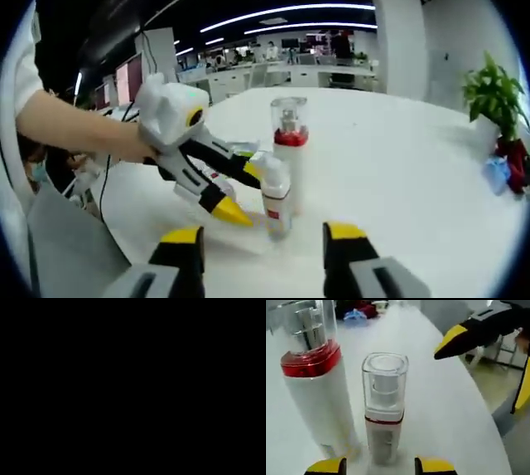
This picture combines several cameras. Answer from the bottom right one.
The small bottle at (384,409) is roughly 2.7 cm across.
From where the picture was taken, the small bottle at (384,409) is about 10.1 cm away.
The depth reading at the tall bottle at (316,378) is 9.0 cm.
